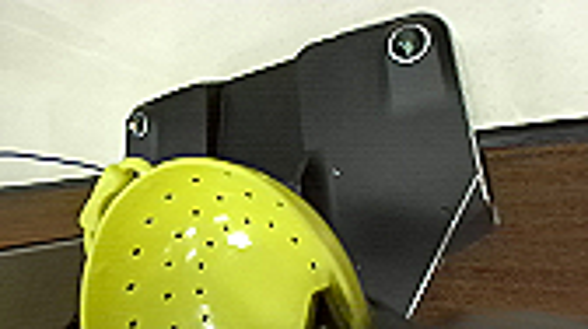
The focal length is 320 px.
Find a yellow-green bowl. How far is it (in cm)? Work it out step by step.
Pixel: (211, 253)
Edge pixels: (85, 243), (337, 243)
Span in pixels = 337 - 85 = 252 px
True span ~ 11.0 cm
Distance from the camera = focal length * true span / span in pixels = 320 * 11.0 / 252 = 14.0 cm
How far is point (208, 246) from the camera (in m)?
0.153
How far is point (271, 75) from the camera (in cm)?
58.7
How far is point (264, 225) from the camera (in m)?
0.144
